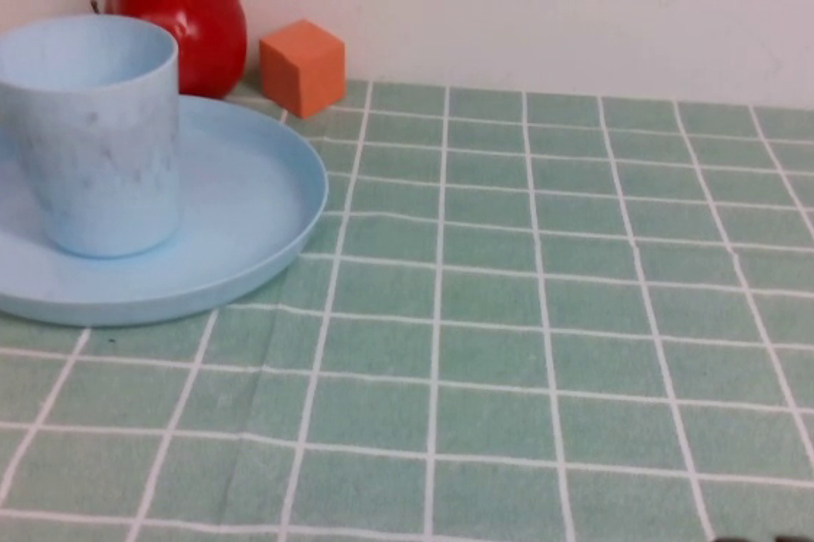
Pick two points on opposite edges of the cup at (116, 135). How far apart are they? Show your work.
Real size: about 6.5 cm
Endpoints: (14, 139), (177, 134)
Size in the image = sqrt((177 - 14)^2 + (139 - 134)^2) = 163 px
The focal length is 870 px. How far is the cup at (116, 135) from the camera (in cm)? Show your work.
Depth = focal length * real size / size in the image = 870 * 6.5 / 163 = 34.7 cm
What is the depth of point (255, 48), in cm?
56.2
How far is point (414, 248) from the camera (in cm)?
43.7
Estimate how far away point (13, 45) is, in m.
0.376
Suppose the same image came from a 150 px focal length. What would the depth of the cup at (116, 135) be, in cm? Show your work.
Depth = focal length * real size / size in the image = 150 * 6.5 / 163 = 6.0 cm
